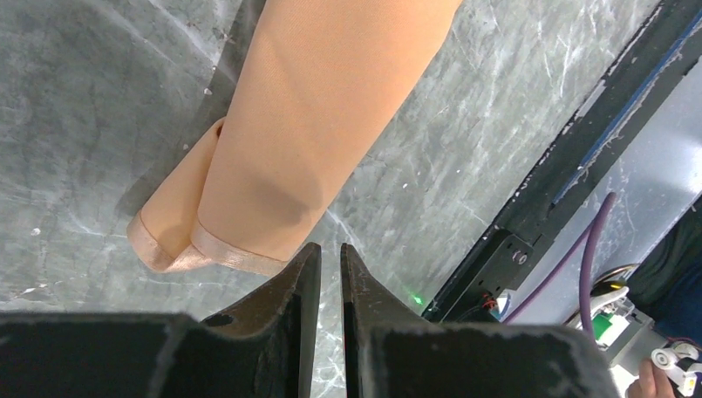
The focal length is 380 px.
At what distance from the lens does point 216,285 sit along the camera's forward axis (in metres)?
0.187

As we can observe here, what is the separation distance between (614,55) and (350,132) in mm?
247

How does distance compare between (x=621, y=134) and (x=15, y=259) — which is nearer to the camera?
(x=15, y=259)

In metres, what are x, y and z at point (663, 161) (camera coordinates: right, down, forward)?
(0.372, -0.045, 0.450)

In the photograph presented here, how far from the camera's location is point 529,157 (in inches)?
11.34

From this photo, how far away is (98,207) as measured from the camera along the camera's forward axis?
13.8cm

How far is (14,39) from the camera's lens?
10.5cm

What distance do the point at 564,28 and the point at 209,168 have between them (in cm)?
22.6

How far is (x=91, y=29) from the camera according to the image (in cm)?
11.2

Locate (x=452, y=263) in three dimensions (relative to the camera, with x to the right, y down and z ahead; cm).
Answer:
(8.2, 5.2, 30.8)

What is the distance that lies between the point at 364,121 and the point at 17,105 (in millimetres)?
114

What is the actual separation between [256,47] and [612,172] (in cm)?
38.9

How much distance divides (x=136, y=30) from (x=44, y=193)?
6.4 centimetres

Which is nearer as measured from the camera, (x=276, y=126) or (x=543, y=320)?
(x=276, y=126)

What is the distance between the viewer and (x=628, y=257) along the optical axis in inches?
23.67

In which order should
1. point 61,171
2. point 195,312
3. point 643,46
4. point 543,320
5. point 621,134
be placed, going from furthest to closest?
point 543,320 > point 621,134 > point 643,46 > point 195,312 > point 61,171

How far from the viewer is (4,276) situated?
133 mm

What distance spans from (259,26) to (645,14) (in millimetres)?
293

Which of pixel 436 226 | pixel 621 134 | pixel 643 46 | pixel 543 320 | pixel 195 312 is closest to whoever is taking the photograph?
pixel 195 312

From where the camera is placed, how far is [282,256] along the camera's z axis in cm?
15.9

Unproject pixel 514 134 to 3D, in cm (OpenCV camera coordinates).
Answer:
(11.3, -4.4, 26.2)

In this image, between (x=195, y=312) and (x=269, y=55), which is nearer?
(x=269, y=55)

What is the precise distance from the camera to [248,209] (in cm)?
14.2
